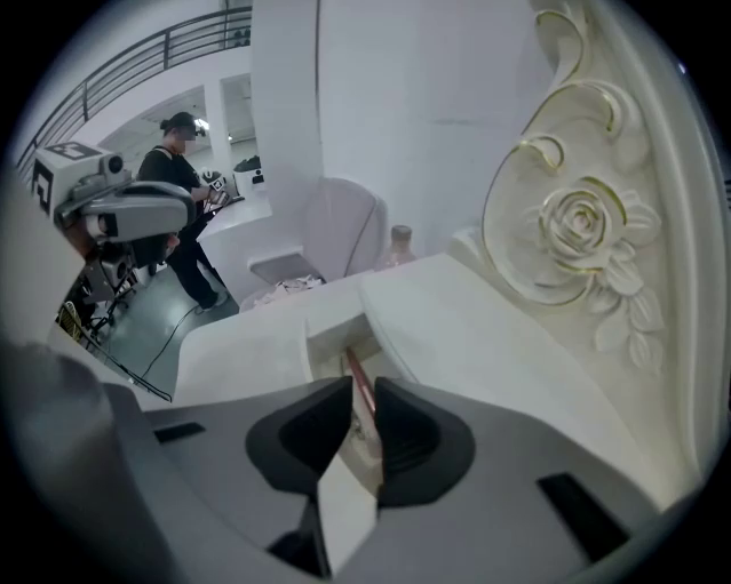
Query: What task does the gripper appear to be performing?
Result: The gripper appears to be handling a slender, reddish object at an open compartment in the white furniture.
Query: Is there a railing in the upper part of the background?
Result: Yes, a dark railing is visible at the upper left.
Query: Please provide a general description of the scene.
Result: A dark two-fingered gripper is positioned over a white piece of furniture with an open compartment, beside a cream panel carved with a rose and gold accents. A pale chair and a bottle are visible beyond it. In the background, a person in dark clothing stands near a white surface, with robotic equipment at the left and a railing above.
Query: What's the distance from my viewpoint to the thin red pencil located at <365, 392> in metres? Return JSON.
Result: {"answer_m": 0.154}
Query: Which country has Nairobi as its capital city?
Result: Kenya
